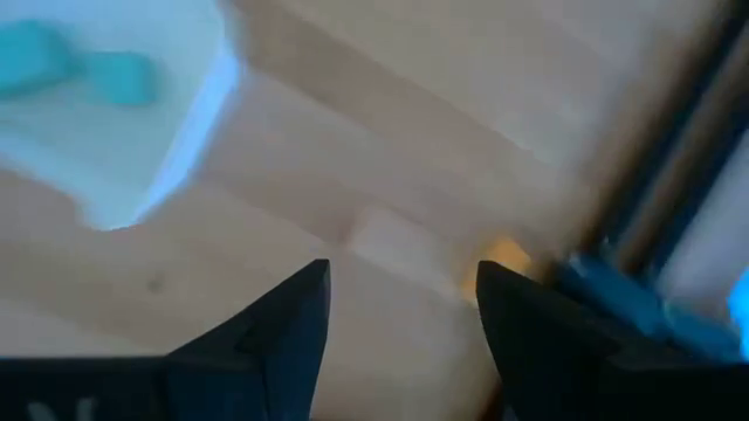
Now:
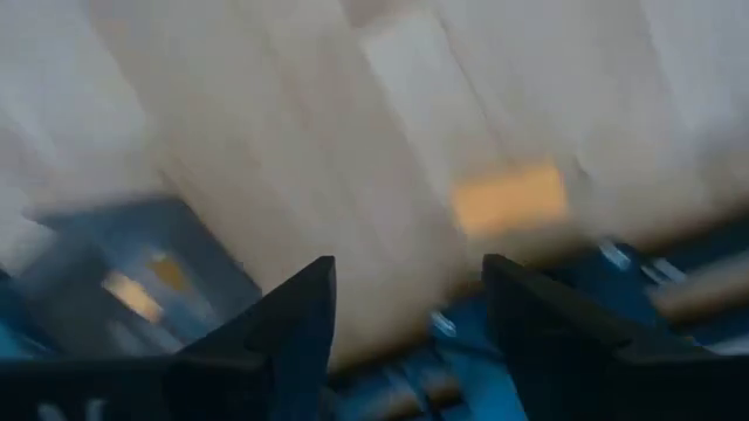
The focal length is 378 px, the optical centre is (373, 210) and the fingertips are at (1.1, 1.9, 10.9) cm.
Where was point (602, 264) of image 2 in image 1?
[581, 278]
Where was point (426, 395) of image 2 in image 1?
out of view
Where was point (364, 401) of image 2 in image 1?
out of view
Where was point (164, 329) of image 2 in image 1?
out of view
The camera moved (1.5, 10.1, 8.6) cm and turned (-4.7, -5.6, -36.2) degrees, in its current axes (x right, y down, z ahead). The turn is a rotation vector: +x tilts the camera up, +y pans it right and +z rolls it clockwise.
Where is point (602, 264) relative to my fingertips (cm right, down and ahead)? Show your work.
Match in image 1: (581, 278)
Lens distortion: small
With the camera's turn undone = (581, 278) rotated by (4.7, 5.6, 36.2) degrees = (548, 374)
Shift in y = 374 - 264 = 110 px
Pixels from centre = 374 - 210 = 164 px
Depth = (focal length * move down - pixels from centre * move ahead) / shift = (378 * 10.1 - 164 * 8.6) / 110 = (3817.8 - 1410.4) / 110 = 2407.4 / 110 = 21.9 cm
Right of the camera ~ 13.4 cm
Down from the camera ~ 3.2 cm
From the fingertips = (right, down, depth) - fingertips = (13.4, 3.2, 21.9) - (1.1, 1.9, 10.9) = (12.3, 1.3, 11.0) cm
Between the fingers? no
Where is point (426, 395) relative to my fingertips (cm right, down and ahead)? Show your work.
Match in image 1: out of view, so can't triangulate
Depth by eye ~ 25.9 cm
Right of the camera = (x - centre x) * depth / focal length = (426 - 373) * 25.9 / 378 = 3.6 cm
Down from the camera = (y - centre y) * depth / focal length = (395 - 210) * 25.9 / 378 = 12.7 cm
From the fingertips = (right, down, depth) - fingertips = (3.6, 12.7, 25.9) - (1.1, 1.9, 10.9) = (2.5, 10.8, 15.0) cm
Between the fingers? no
